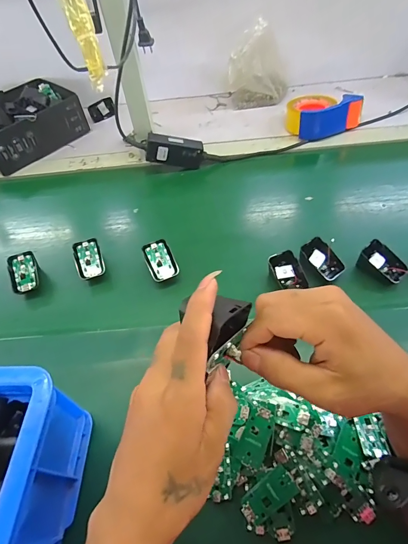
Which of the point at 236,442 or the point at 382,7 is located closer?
the point at 236,442

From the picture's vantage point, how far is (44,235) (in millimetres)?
634

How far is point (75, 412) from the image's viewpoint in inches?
15.61

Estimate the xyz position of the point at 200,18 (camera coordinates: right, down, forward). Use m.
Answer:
(-0.009, -0.725, 0.953)

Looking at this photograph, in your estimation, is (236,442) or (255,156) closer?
(236,442)

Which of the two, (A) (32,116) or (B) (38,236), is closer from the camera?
(B) (38,236)

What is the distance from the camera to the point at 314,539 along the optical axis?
1.146 feet

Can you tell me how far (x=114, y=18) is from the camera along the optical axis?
1.774 ft

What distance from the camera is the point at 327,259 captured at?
0.527m

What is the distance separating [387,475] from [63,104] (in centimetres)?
88.4

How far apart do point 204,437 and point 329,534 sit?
10.23 inches

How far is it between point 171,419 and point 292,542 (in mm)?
278

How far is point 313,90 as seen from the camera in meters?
0.890

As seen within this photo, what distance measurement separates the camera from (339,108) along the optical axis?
2.305ft

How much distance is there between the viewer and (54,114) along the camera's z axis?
30.16 inches

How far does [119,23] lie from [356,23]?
0.694 metres

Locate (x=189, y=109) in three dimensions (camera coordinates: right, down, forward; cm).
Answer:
(-3.8, -42.6, 87.6)

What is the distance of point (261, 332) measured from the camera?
22.7cm

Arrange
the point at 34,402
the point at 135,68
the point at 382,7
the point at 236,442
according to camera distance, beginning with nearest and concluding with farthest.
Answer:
1. the point at 34,402
2. the point at 236,442
3. the point at 135,68
4. the point at 382,7

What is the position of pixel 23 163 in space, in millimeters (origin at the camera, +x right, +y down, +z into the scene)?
(-410, -247, 757)

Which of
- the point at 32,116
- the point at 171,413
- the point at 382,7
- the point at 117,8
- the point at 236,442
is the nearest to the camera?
the point at 171,413

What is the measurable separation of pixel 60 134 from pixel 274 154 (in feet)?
1.670

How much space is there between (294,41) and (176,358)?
3.561ft
